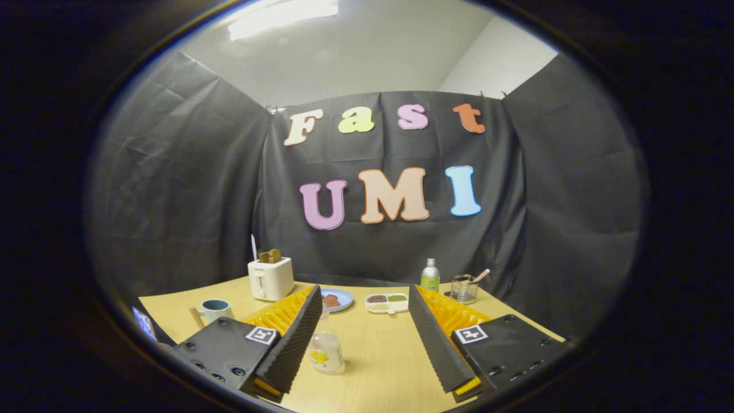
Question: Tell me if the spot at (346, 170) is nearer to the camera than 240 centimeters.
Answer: Yes.

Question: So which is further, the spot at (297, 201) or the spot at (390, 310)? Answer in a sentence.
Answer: The spot at (297, 201) is farther.

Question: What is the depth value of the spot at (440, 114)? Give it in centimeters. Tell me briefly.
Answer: Estimated at 101.0 centimeters.

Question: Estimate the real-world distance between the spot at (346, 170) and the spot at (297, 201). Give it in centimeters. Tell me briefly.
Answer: Somewhere around 38.3 centimeters.

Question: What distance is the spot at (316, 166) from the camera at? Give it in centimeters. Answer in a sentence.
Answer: The depth is 113.9 centimeters.

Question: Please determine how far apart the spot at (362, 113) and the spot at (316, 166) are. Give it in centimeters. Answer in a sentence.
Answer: That's roughly 53.9 centimeters.

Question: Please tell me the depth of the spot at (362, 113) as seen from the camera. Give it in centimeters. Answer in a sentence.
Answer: It's 114.2 centimeters away.

